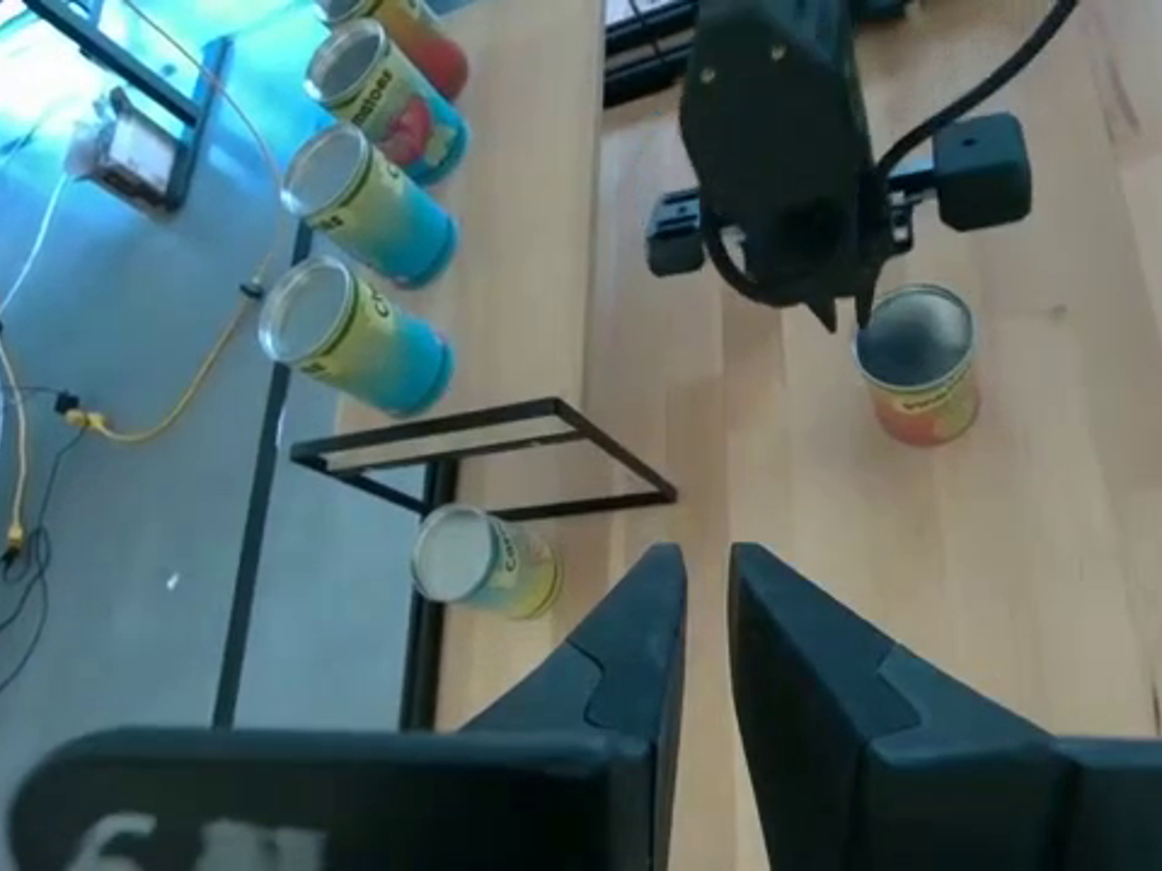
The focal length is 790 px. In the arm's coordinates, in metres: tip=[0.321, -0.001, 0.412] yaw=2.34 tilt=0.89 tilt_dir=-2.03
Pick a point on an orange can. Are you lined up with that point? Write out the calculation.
Orange can: at (916, 342)
Going straight down, the gripper lands at: (928, 780)
Error right in the picture ≈ 0.038 m
Error up in the picture ≈ 0.221 m
Picture right, in the arm's axes = (cos(yaw), sin(yaw)) = (cos(2.34), sin(2.34)) = (-0.696, 0.718)
Picture up, in the arm's axes = (-sin(yaw), cos(yaw)) = (-0.718, -0.696)
Move = error right * picture right + error up * picture up = 0.038 * (-0.696, 0.718) + 0.221 * (-0.718, -0.696) = (-0.185, -0.127) m
Goal = tip + move = (0.321, -0.001) + (-0.185, -0.127) = (0.136, -0.128) m
Length of the move = sqrt((-0.185)^2 + (-0.127)^2) = 0.224 m
Lined up (within 0.02 m)? 0.224 >= 0.02, so no
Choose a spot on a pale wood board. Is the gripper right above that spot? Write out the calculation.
Pale wood board: at (1124, 555)
Going straight down, the gripper lands at: (928, 780)
Error right in the picture ≈ 0.128 m
Error up in the picture ≈ 0.115 m
Picture right, in the arm's axes = (cos(yaw), sin(yaw)) = (cos(2.34), sin(2.34)) = (-0.696, 0.718)
Picture up, in the arm's axes = (-sin(yaw), cos(yaw)) = (-0.718, -0.696)
Move = error right * picture right + error up * picture up = 0.128 * (-0.696, 0.718) + 0.115 * (-0.718, -0.696) = (-0.172, 0.012) m
Goal = tip + move = (0.321, -0.001) + (-0.172, 0.012) = (0.149, 0.011) m
Length of the move = sqrt((-0.172)^2 + 0.012^2) = 0.172 m
Lined up (within 0.02 m)? 0.172 >= 0.02, so no
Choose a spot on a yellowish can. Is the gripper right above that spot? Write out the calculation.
Yellowish can: at (485, 567)
Going straight down, the gripper lands at: (928, 780)
Error right in the picture ≈ -0.251 m
Error up in the picture ≈ 0.130 m
Picture right, in the arm's axes = (cos(yaw), sin(yaw)) = (cos(2.34), sin(2.34)) = (-0.696, 0.718)
Picture up, in the arm's axes = (-sin(yaw), cos(yaw)) = (-0.718, -0.696)
Move = error right * picture right + error up * picture up = -0.251 * (-0.696, 0.718) + 0.130 * (-0.718, -0.696) = (0.081, -0.271) m
Goal = tip + move = (0.321, -0.001) + (0.081, -0.271) = (0.402, -0.272) m
Length of the move = sqrt(0.081^2 + (-0.271)^2) = 0.283 m
Lined up (within 0.02 m)? 0.283 >= 0.02, so no
